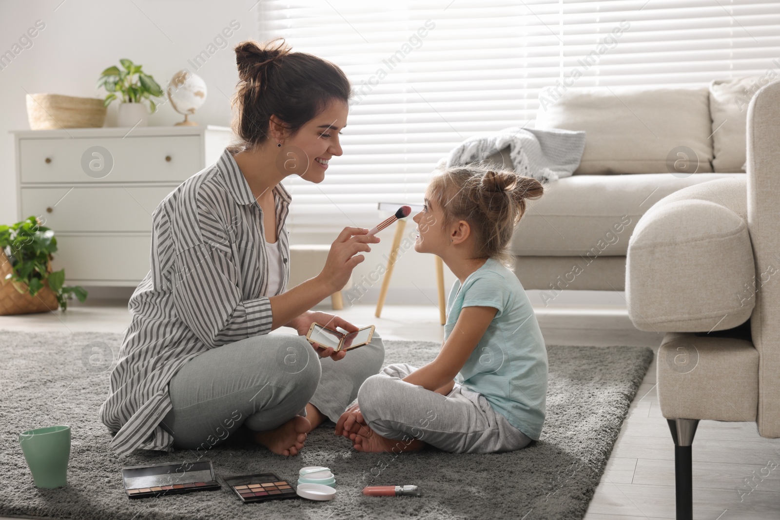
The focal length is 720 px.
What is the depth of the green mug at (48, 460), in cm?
113.9
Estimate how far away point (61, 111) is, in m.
3.533
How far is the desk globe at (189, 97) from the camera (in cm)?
350.2
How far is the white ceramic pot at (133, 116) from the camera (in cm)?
354.5
